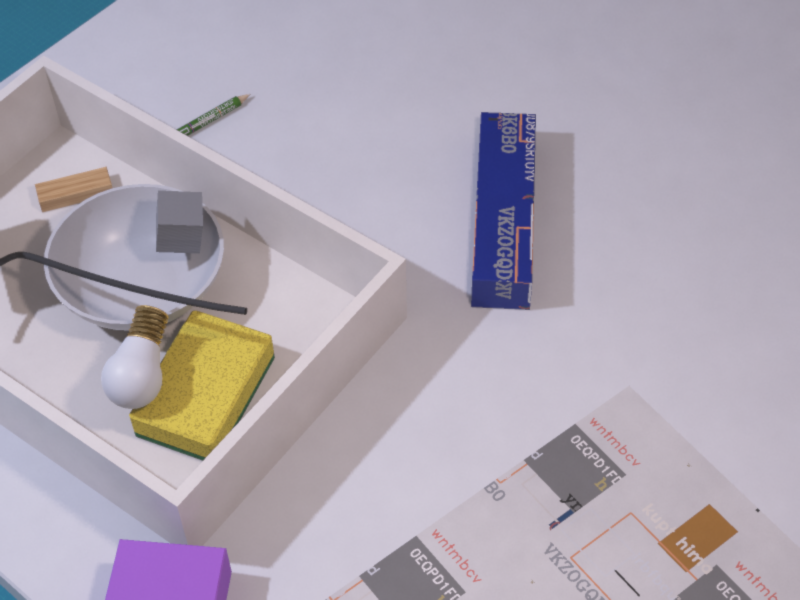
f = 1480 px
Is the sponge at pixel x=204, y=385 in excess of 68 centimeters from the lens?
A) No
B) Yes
B
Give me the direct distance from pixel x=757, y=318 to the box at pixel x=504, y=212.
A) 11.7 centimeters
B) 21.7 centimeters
B
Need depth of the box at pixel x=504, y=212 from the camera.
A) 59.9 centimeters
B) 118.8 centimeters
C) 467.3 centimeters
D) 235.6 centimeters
B
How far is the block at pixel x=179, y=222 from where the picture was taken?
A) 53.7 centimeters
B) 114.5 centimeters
B
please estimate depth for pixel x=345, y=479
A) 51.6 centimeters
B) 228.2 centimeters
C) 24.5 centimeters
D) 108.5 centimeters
D
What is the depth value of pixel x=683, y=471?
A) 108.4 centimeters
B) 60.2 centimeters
A
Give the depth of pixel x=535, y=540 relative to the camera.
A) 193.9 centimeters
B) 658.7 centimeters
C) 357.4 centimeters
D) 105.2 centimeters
D
